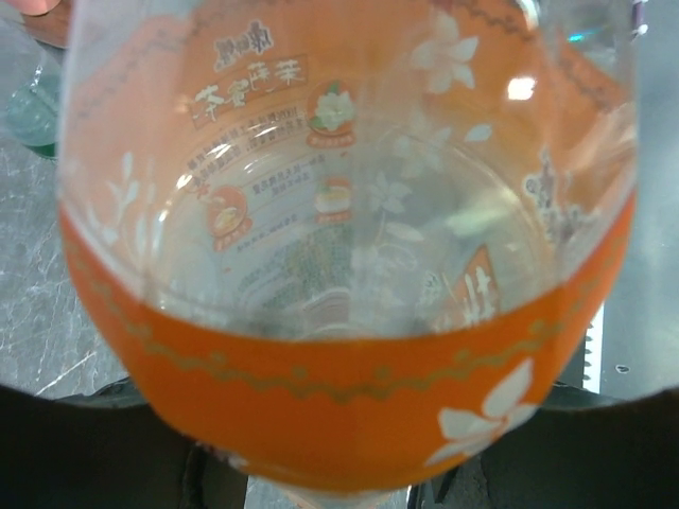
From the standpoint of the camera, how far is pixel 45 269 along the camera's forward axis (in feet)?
1.278

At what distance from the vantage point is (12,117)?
0.899 ft

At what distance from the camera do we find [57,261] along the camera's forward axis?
39.1 cm

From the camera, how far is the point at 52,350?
367 millimetres

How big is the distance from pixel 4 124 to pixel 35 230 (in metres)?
0.156

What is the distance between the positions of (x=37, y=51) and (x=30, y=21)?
293 mm

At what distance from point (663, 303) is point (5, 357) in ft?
1.904

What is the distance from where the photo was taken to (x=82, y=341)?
36.8 cm

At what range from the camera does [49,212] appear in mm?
406

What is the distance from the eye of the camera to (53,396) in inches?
14.01

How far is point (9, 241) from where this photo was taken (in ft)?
1.311

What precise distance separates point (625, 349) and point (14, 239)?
56.8 cm

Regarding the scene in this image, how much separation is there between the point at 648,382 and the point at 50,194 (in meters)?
0.574

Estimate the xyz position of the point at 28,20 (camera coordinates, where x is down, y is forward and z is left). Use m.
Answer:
(-0.271, 0.473, 0.364)

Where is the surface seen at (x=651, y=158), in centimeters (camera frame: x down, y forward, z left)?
(-9.4, 39.5, -29.5)

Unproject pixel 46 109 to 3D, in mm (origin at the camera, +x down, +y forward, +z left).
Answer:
(-101, 281, 205)

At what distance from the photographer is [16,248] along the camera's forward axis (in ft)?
1.302

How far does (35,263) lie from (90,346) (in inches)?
4.07
